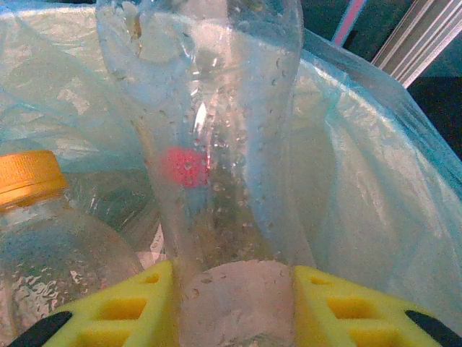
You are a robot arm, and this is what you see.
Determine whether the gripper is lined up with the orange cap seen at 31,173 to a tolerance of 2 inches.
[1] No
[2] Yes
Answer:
[1]
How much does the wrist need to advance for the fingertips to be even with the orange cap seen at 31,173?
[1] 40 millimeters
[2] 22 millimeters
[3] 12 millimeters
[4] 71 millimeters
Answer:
[2]
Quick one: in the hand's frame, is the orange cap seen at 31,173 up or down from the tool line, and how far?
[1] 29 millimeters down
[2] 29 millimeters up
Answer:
[2]
